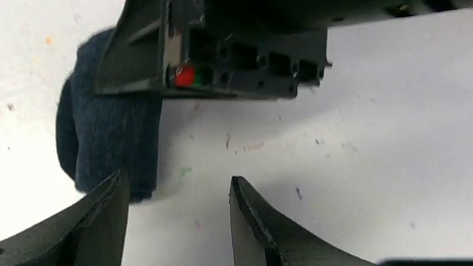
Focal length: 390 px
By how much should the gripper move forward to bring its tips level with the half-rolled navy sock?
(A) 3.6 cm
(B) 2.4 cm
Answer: A
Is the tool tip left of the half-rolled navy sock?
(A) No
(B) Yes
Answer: A
